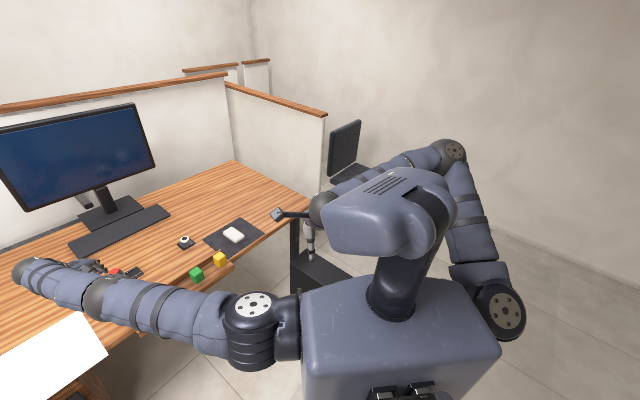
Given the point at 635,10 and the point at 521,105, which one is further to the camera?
the point at 521,105

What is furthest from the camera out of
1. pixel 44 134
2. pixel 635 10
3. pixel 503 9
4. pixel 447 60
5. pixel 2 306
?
pixel 447 60

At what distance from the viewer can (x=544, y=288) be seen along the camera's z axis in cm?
228.3

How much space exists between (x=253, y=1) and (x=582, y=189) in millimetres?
4042

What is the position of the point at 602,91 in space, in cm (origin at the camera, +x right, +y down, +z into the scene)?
(201.1, -77.2, 196.1)

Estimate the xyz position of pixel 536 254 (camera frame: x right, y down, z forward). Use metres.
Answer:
(2.045, 0.515, 2.602)

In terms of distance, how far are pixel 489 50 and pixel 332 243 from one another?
2.66 metres

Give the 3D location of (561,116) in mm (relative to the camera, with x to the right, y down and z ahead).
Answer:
(1889, -653, 2154)

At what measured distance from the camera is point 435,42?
245.8cm

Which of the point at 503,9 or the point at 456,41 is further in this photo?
the point at 456,41

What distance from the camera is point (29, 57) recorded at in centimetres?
223.0

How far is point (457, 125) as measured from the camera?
8.675ft

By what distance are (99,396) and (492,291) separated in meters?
1.65

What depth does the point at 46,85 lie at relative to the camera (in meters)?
2.37

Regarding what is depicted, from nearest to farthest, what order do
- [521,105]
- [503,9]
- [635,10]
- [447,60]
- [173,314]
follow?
[173,314] < [635,10] < [503,9] < [521,105] < [447,60]

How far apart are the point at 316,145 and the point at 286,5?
7.243 feet

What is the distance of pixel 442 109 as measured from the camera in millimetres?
2664

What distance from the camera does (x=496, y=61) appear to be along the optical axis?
2253 millimetres

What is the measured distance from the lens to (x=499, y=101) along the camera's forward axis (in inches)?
92.81

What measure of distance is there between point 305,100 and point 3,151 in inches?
116.62

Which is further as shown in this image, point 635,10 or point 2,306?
point 635,10

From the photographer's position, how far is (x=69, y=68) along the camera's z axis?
2441mm

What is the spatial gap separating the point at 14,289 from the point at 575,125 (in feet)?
11.67
